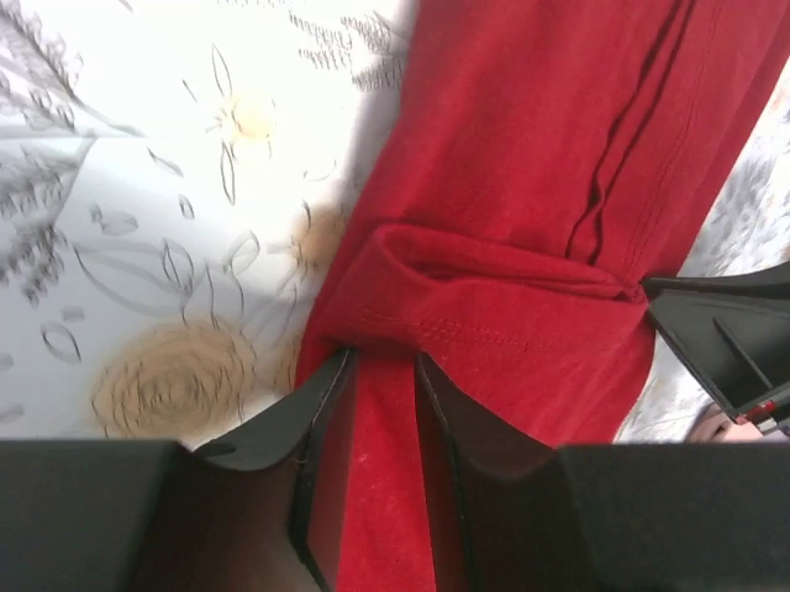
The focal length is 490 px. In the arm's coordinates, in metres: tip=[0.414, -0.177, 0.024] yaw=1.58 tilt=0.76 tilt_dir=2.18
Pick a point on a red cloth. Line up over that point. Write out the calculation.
Red cloth: pixel (569, 136)
Going straight down, the gripper lands at: (374, 354)
Gap right in the image ≈ 0.089 m
Gap up in the image ≈ 0.057 m
Image right, in the arm's axes = (cos(yaw), sin(yaw)) = (cos(1.58), sin(1.58)) = (-0.009, 1.000)
Image up, in the arm's axes = (-sin(yaw), cos(yaw)) = (-1.000, -0.009)
Move = gap right × image right + gap up × image up = 0.089 × (-0.009, 1.000) + 0.057 × (-1.000, -0.009) = (-0.058, 0.088) m
New position = tip + move = (0.414, -0.177) + (-0.058, 0.088) = (0.356, -0.089) m
Length of the move = √((-0.058)² + 0.088²) = 0.105 m
Lined up to begin with (within 0.02 m)? 0.105 ≥ 0.02, so no
